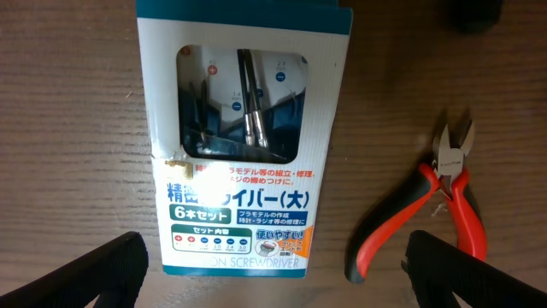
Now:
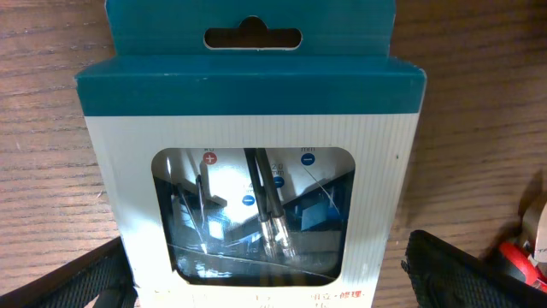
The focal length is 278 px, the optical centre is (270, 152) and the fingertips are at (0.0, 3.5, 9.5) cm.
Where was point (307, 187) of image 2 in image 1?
[279, 99]
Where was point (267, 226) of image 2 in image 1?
[248, 118]
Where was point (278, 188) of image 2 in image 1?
[259, 97]
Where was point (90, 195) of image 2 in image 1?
[121, 95]
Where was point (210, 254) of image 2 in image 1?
[207, 134]
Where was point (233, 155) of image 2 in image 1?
[228, 69]
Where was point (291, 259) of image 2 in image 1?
[263, 145]
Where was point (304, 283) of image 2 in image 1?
[270, 161]
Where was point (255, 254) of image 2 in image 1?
[238, 138]
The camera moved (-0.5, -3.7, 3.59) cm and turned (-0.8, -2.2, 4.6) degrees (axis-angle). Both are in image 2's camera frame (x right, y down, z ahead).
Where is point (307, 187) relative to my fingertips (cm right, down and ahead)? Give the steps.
Match in image 1: (279, 99)
Lens distortion: small
With the camera's turn undone = (279, 99) rotated by (0.8, 2.2, -4.6) degrees = (285, 94)
Disparity in y = 94 - 187 = -93 px
Pixels from centre = 94 - 152 = -58 px
Depth = (focal length * move down - pixels from centre * move ahead) / disparity = (278 * (-3.7) - (-58) * 3.59) / (-93) = (-1028.6 - (-208.22)) / (-93) = -820.38 / (-93) = 8.8 cm
Right of the camera = (x - centre x) * depth / focal length = (307 - 270) * 8.8 / 278 = 1.2 cm
Down from the camera = (y - centre y) * depth / focal length = (187 - 152) * 8.8 / 278 = 1.1 cm
From the fingertips = (right, down, depth) - fingertips = (1.2, 1.1, 8.8) - (0.0, 3.5, 9.5) = (1.2, -2.4, -0.7) cm
Would the fingertips close on that exact spot? no
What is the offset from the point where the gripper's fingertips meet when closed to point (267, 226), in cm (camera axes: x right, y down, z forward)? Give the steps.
Match in image 1: (248, 118)
Lens distortion: small
With the camera's turn undone = (248, 118) rotated by (0.8, 2.2, -4.6) degrees = (256, 116)
Disparity in y = 116 - 226 = -110 px
Pixels from centre = 116 - 152 = -36 px
Depth = (focal length * move down - pixels from centre * move ahead) / disparity = (278 * (-3.7) - (-36) * 3.59) / (-110) = (-1028.6 - (-129.24)) / (-110) = -899.36 / (-110) = 8.2 cm
Right of the camera = (x - centre x) * depth / focal length = (267 - 270) * 8.2 / 278 = -0.1 cm
Down from the camera = (y - centre y) * depth / focal length = (226 - 152) * 8.2 / 278 = 2.2 cm
From the fingertips = (right, down, depth) - fingertips = (-0.1, 2.2, 8.2) - (0.0, 3.5, 9.5) = (-0.1, -1.3, -1.3) cm
Would the fingertips close on that exact spot? maybe
